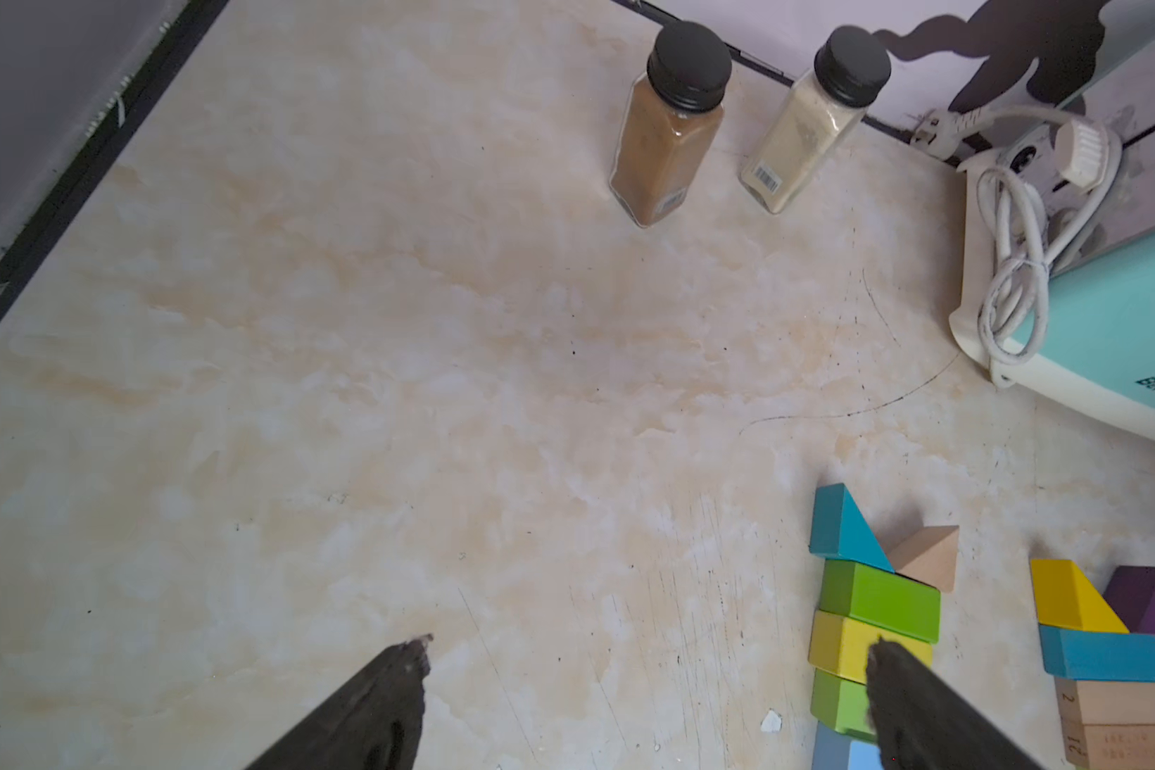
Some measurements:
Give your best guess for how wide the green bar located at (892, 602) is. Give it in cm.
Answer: 3.0 cm
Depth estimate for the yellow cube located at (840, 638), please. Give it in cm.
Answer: 26.4 cm
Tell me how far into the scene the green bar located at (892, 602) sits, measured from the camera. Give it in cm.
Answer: 27.4 cm
